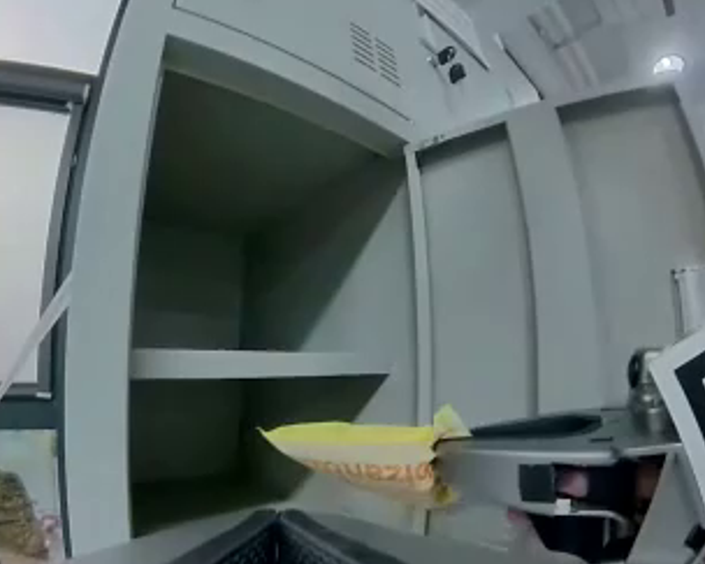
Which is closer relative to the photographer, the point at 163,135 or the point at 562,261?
the point at 562,261

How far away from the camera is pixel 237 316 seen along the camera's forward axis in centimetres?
60.9

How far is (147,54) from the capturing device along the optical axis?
18.2 cm

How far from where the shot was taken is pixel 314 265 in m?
0.478

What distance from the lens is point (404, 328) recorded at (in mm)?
350

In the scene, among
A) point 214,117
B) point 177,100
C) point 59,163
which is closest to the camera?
point 177,100

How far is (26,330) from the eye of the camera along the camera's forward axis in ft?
1.857

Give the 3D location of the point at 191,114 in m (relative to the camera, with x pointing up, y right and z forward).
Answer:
(0.154, -0.135, 0.281)

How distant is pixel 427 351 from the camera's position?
31.0cm

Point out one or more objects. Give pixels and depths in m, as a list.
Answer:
- bag [358,446]: 0.203 m

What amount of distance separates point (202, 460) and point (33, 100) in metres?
1.000

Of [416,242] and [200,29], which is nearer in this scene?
[200,29]

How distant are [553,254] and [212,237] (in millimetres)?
529

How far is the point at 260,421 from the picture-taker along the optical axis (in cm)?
51.9

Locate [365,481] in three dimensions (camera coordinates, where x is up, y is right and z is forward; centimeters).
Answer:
(-12.4, 1.2, 20.0)

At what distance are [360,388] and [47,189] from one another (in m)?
0.869

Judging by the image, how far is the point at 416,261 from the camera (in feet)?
1.085

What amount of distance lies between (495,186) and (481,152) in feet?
0.124
